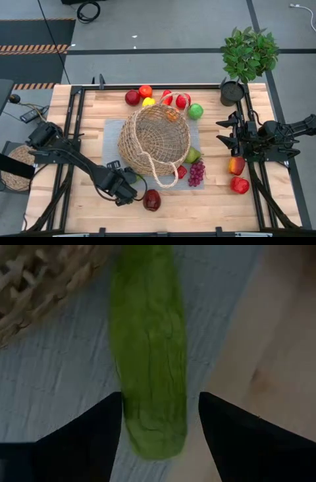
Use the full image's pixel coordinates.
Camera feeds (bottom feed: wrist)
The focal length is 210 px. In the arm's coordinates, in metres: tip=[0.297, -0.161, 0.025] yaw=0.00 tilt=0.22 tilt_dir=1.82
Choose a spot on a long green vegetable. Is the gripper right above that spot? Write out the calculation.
Long green vegetable: pixel (149, 363)
Where the gripper would land: (163, 400)
Offset right in the image ≈ -0.007 m
Offset up in the image ≈ 0.020 m
Image right, in the arm's axes = (cos(yaw), sin(yaw)) = (cos(0.00), sin(0.00)) = (1.000, 0.000)
Image up, in the arm's axes = (-sin(yaw), cos(yaw)) = (0.000, 1.000)
Move = offset right × image right + offset up × image up = -0.007 × (1.000, 0.000) + 0.020 × (0.000, 1.000) = (-0.007, 0.020) m
Target = tip + move = (0.297, -0.161) + (-0.007, 0.020) = (0.290, -0.141) m
Distance to move = √((-0.007)² + 0.020²) = 0.021 m
Lined up (within 0.02 m)? 0.021 ≥ 0.02, so no
